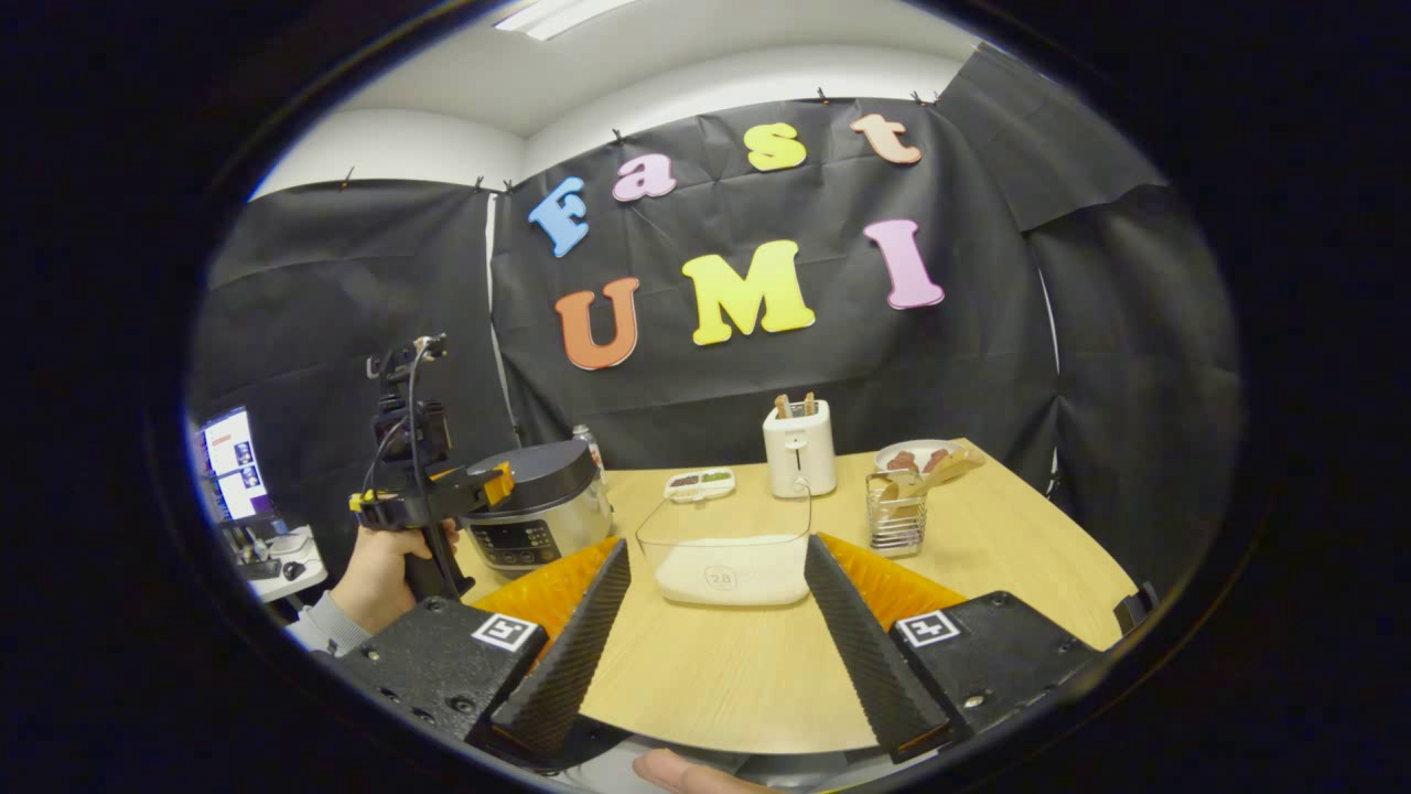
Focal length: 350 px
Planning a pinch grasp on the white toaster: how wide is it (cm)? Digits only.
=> 12.6
